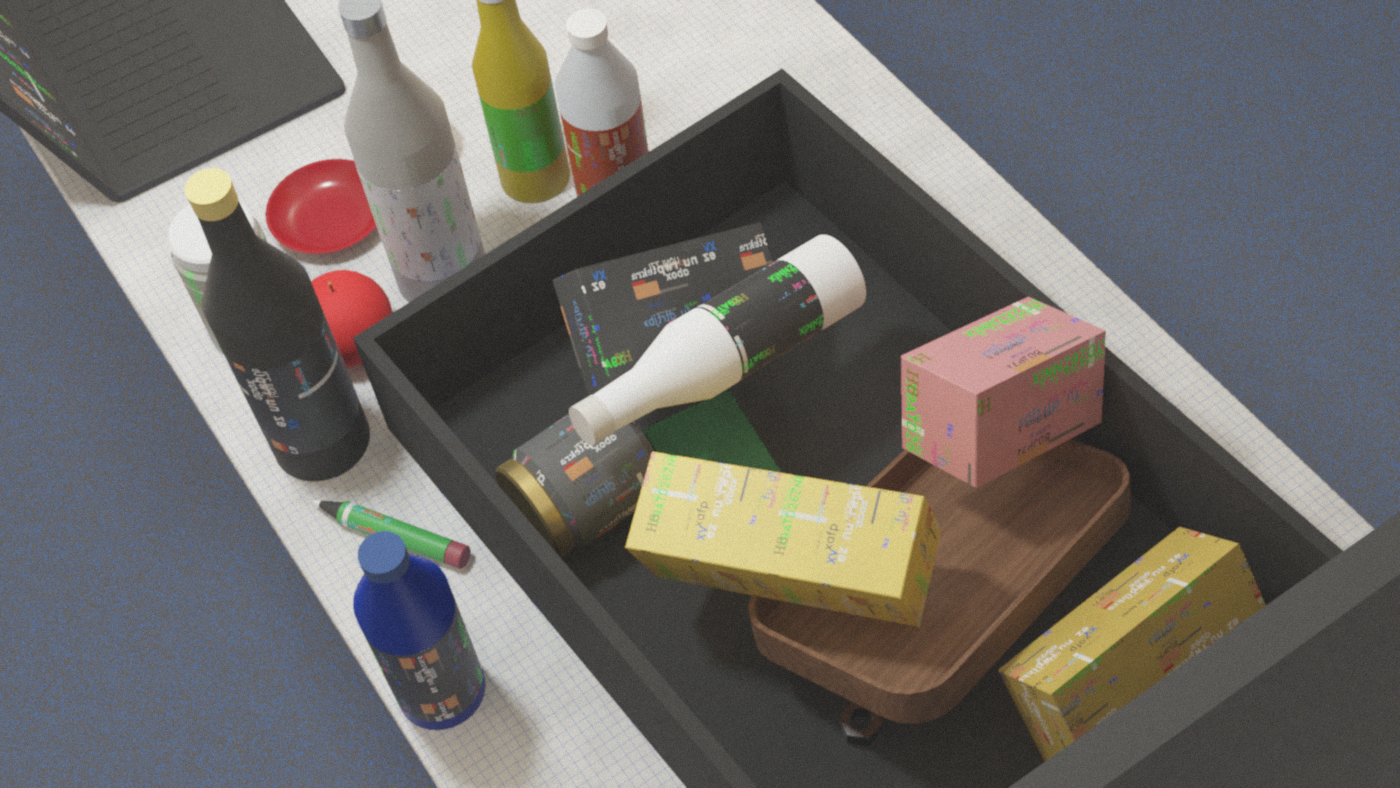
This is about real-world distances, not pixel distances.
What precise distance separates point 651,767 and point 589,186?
48.2 centimetres

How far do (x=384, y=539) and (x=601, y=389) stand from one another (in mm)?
222

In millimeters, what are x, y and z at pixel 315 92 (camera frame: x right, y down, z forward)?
(-338, -265, 1627)

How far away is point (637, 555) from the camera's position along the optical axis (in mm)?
1233

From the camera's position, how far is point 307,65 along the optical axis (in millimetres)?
1646

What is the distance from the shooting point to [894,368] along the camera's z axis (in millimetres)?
1427

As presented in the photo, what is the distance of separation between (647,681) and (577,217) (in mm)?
392

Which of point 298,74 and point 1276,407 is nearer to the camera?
point 298,74

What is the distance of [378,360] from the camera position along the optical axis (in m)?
1.32

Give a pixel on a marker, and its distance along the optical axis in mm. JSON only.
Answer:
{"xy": [408, 532], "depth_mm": 1359}

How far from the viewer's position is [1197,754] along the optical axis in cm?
73.3

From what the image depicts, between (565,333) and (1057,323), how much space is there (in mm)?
404

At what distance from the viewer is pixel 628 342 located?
1.30 metres

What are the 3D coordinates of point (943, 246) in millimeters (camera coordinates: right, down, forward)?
(181, -110, 1374)

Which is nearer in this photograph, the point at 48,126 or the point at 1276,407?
the point at 48,126

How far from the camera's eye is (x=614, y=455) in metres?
1.31

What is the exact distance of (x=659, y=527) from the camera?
3.995ft

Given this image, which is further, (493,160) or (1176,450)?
(493,160)
